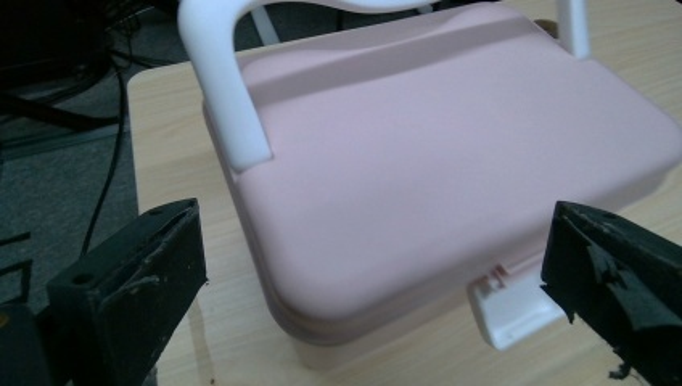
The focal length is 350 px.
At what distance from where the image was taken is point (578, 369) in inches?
9.71

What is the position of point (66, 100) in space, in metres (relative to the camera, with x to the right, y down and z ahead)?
(-0.969, -0.329, 1.224)

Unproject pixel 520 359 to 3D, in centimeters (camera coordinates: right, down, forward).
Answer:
(12.9, 11.9, 24.9)

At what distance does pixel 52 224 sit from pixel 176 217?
1.173 metres

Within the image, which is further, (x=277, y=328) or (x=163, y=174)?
(x=163, y=174)

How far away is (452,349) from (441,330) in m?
0.015

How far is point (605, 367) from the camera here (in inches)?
9.78

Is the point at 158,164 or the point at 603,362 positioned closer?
the point at 603,362

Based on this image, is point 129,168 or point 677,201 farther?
point 129,168

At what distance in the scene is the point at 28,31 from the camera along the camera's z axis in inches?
43.18

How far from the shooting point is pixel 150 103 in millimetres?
375

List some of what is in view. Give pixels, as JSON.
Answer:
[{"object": "white handle", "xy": [229, 97]}]

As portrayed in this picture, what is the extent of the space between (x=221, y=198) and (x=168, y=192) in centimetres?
4.9

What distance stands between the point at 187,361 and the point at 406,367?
152 millimetres

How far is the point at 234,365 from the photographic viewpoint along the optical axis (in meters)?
0.240

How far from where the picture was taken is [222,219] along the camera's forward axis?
0.301 meters

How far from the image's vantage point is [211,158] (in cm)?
33.7

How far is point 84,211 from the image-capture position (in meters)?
0.988
